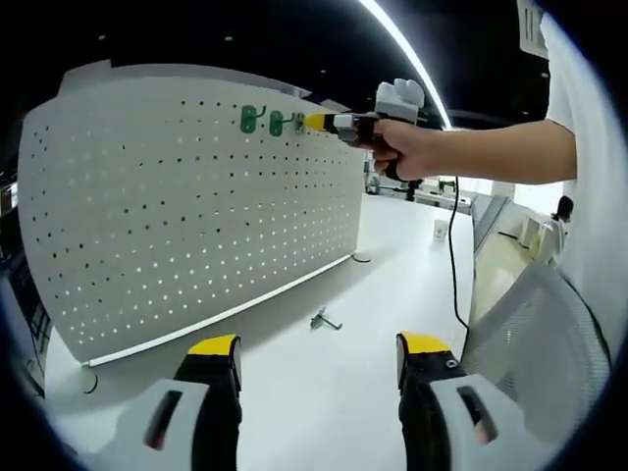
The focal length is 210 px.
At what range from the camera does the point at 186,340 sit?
0.824 ft

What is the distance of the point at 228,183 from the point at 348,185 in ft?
1.02

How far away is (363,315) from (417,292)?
0.16 metres

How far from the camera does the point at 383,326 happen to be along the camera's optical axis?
32.1 cm

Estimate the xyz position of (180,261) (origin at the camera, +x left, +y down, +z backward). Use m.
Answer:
(0.188, 0.029, -0.240)

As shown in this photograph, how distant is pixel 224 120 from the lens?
23.0 cm

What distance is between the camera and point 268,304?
36.8cm

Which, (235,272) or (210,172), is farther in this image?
(235,272)

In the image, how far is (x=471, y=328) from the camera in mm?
288

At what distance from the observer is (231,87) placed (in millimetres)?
217

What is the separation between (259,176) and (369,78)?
3743 millimetres

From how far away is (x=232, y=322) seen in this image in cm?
31.0

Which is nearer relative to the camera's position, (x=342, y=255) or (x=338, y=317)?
(x=338, y=317)

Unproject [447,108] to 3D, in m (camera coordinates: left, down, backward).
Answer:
(-2.940, -2.957, -3.258)

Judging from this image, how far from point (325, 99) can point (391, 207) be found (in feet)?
11.52

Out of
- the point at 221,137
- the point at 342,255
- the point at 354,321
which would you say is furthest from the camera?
the point at 342,255

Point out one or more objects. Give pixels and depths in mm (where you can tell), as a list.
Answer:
- black cable (454,280)
- white table (324,392): 203 mm
- white pegboard mounting plate (176,227): 226 mm
- loose metal hook (324,319): 326 mm

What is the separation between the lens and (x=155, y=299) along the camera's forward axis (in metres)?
0.22
